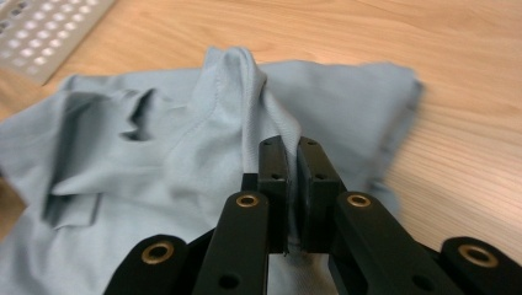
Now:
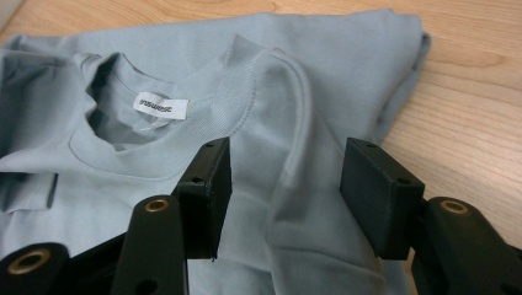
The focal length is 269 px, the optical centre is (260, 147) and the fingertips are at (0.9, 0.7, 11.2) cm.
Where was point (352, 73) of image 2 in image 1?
[360, 109]
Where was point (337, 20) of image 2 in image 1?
[350, 69]
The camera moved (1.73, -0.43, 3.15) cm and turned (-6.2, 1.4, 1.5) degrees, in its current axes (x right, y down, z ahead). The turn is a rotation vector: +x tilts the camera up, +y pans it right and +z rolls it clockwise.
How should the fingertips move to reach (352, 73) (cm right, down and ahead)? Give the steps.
Match in image 1: (360, 109)
Lens distortion: small, but the shift is too small to rely on once the turn is undone
Depth ~ 13.0 cm
Right of the camera = (x - centre x) * depth / focal length = (352 - 260) * 13.0 / 269 = 4.4 cm
Down from the camera = (y - centre y) * depth / focal length = (73 - 147) * 13.0 / 269 = -3.6 cm
Offset = (right, down, depth) - fingertips = (4.4, -3.6, 13.0) - (0.9, 0.7, 11.2) = (3.5, -4.3, 1.8) cm
Would the fingertips close on that exact spot? no
